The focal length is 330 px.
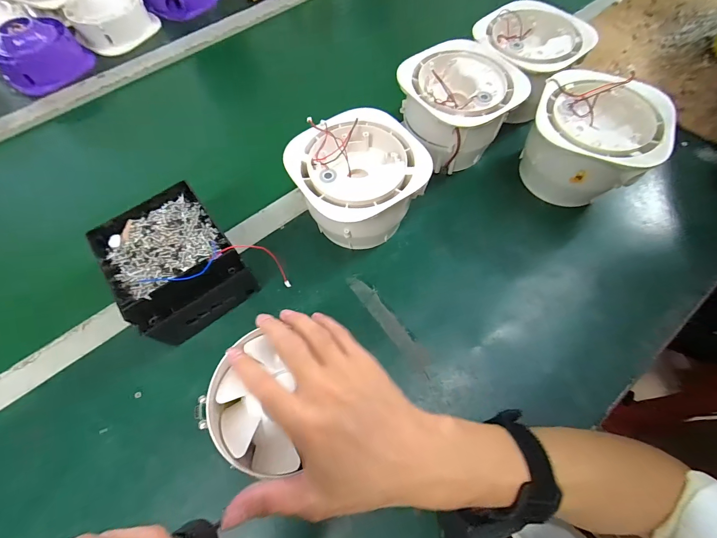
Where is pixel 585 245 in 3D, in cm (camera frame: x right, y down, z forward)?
(38.3, -4.0, 56.2)

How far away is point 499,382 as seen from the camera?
348 millimetres

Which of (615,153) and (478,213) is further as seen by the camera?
(478,213)

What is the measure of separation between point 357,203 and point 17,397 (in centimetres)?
41.1

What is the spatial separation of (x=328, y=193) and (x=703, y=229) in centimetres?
56.8

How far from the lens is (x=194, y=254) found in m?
0.352

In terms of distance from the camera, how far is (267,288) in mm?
400

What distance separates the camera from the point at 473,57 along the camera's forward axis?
43.4cm

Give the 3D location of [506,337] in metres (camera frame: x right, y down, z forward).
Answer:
(0.163, 0.076, 0.370)

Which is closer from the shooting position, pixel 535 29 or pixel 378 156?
pixel 378 156

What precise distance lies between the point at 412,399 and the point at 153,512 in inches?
10.55

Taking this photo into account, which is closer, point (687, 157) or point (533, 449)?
point (533, 449)

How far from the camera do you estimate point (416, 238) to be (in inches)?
17.07

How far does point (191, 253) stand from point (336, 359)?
0.213 metres

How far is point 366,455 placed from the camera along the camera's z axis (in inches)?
7.97

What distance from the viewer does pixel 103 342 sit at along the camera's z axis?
37.9cm

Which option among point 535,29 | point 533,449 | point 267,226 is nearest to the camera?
point 533,449

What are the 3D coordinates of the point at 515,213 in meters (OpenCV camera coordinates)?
(0.217, -0.077, 0.460)

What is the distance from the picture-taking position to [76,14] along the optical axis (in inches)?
23.34

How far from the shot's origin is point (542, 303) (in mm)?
381

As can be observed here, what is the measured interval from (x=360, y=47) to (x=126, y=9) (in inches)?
24.12

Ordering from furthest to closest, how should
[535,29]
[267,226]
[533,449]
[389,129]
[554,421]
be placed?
[535,29] → [267,226] → [389,129] → [554,421] → [533,449]

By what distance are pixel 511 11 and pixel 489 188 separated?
258 millimetres
